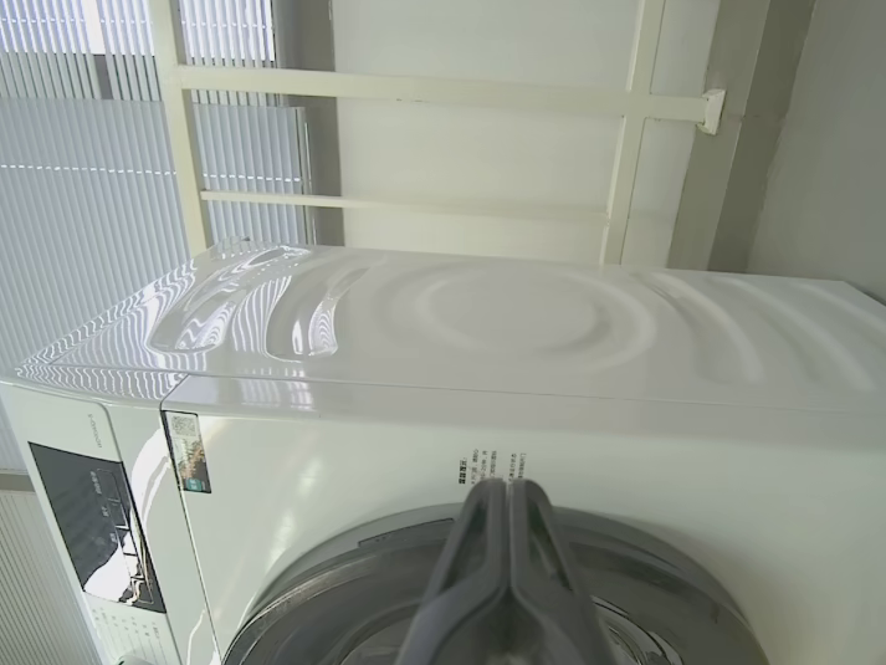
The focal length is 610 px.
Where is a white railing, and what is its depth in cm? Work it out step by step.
Pixel: (630, 103)
Edges: (164, 106), (721, 106)
Span in the image = 721 - 164 = 557 px
True span: about 91.4 cm
Depth = focal length * true span / span in the image = 610 * 91.4 / 557 = 100.1 cm
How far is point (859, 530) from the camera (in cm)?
42.1
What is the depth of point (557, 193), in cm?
112.1
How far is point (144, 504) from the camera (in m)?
0.42
